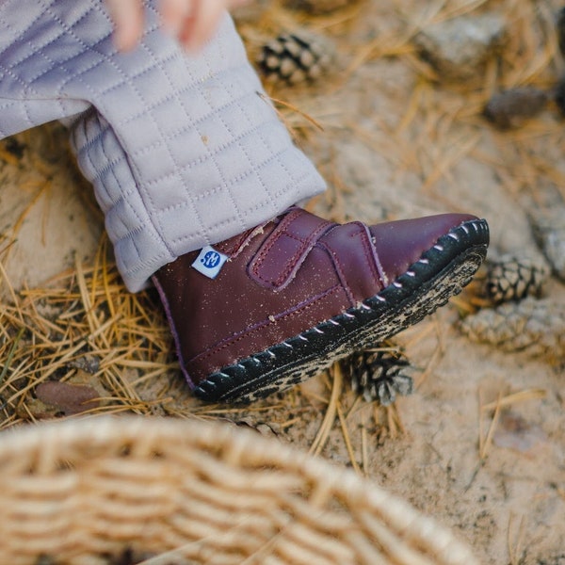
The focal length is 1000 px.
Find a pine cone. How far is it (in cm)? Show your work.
Location: (297, 57)
Edge pixels: (258, 64), (335, 51)
Size in the image = √((335 − 258)² + (64 − 51)²) = 78 px
Actual size ≈ 4.2 cm
Distance from the camera = focal length × actual size ÷ size in the image = 1000 × 4.2 ÷ 78 = 53.8 cm
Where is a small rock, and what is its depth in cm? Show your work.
Location: (461, 44)
Edge pixels: (423, 57), (505, 28)
Size in the image = √((505 − 423)² + (57 − 28)²) = 87 px
Actual size ≈ 5.0 cm
Distance from the camera = focal length × actual size ÷ size in the image = 1000 × 5.0 ÷ 87 = 57.5 cm
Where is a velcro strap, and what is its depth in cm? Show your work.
Location: (287, 249)
Edge pixels: (258, 282), (314, 216)
Size in the image = √((314 − 258)² + (282 − 216)²) = 87 px
Actual size ≈ 3.8 cm
Distance from the camera = focal length × actual size ÷ size in the image = 1000 × 3.8 ÷ 87 = 43.7 cm
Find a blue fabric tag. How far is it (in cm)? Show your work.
Location: (209, 262)
Edge pixels: (197, 270), (222, 253)
Size in the image = √((222 − 197)² + (270 − 253)²) = 30 px
Actual size ≈ 1.3 cm
Distance from the camera = focal length × actual size ÷ size in the image = 1000 × 1.3 ÷ 30 = 43.3 cm
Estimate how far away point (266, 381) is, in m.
0.432
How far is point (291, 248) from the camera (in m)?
0.429
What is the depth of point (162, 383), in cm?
46.1
